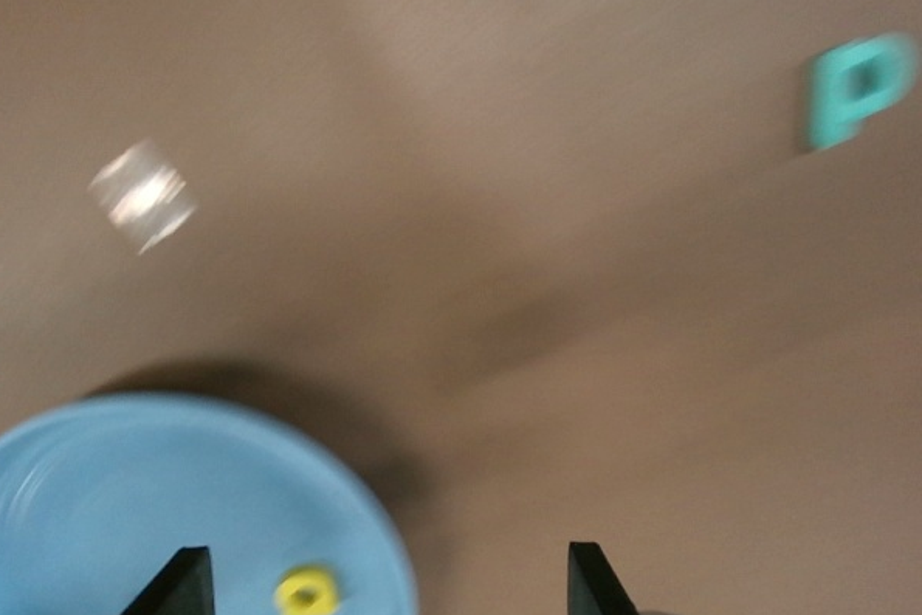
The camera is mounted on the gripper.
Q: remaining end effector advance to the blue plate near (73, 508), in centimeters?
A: Approximately 8.7 cm
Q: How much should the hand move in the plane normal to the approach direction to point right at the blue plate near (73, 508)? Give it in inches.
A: Left 5.6 in; down 0.9 in
